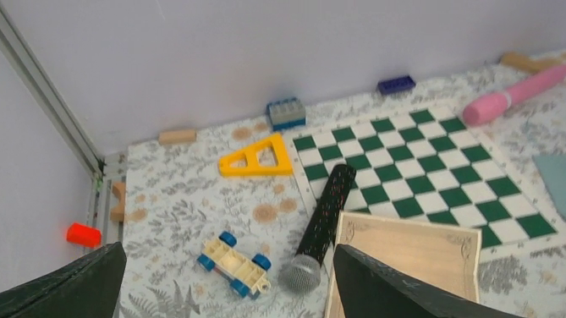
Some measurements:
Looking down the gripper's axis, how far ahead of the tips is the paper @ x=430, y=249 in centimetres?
19.4cm
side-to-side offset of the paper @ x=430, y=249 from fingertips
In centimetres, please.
right: 27.6cm
